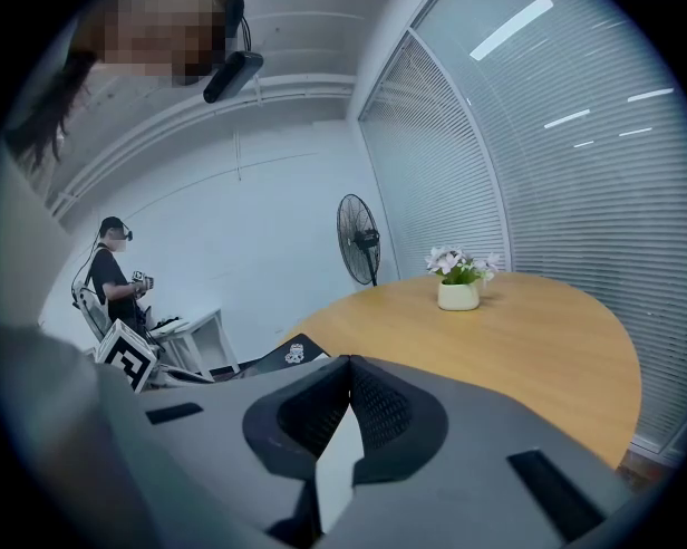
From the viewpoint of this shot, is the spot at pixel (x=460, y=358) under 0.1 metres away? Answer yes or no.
no

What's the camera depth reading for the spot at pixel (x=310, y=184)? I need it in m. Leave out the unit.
1.67

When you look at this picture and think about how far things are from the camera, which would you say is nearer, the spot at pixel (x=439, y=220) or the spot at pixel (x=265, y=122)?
spot at pixel (x=439, y=220)

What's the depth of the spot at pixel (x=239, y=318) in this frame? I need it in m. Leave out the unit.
1.62

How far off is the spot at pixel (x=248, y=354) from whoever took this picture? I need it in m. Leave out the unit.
1.67

